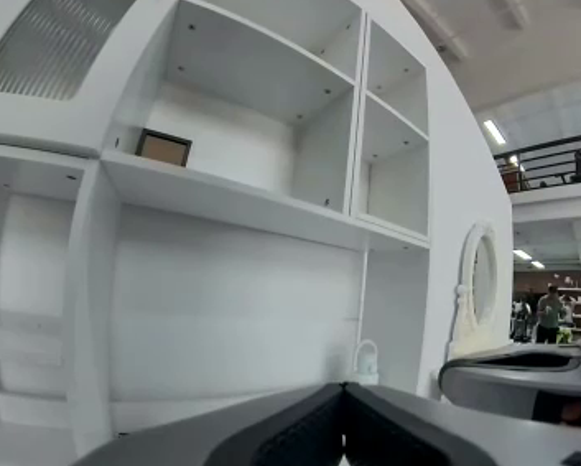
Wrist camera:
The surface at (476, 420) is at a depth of 4.8cm.
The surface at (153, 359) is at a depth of 49.4cm.
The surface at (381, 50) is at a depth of 68.0cm.
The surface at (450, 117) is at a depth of 125.1cm.
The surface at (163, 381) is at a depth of 49.2cm.
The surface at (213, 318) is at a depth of 56.9cm.
